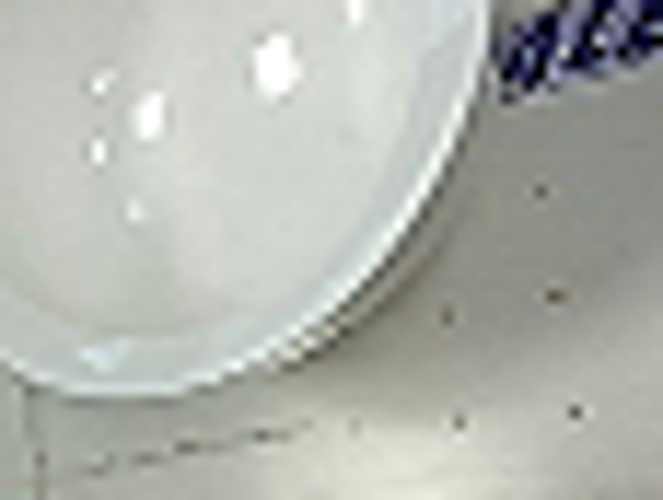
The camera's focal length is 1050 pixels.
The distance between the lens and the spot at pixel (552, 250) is 250mm.
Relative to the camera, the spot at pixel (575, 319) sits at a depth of 245mm.
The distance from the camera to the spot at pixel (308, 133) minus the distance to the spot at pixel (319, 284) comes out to 73mm.
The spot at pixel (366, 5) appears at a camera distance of 263mm.
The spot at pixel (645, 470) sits 232mm from the camera.
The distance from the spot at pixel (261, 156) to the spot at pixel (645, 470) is 115mm.
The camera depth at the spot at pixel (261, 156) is 270mm.
